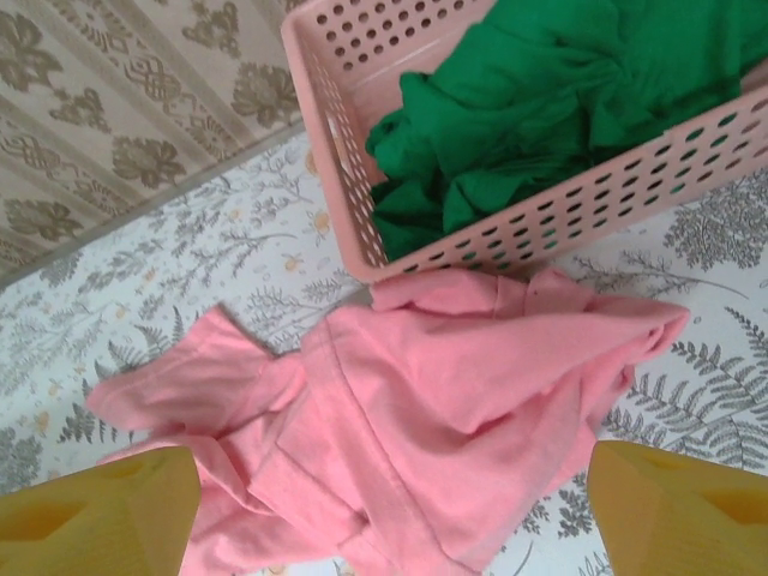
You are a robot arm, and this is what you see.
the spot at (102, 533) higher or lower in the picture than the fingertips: lower
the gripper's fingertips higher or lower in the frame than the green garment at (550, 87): lower
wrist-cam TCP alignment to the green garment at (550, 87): 9 cm to the right, then 6 cm up
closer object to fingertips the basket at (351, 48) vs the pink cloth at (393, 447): the pink cloth
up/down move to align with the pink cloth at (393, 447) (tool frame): 11 cm down
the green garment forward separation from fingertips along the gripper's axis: 20 cm
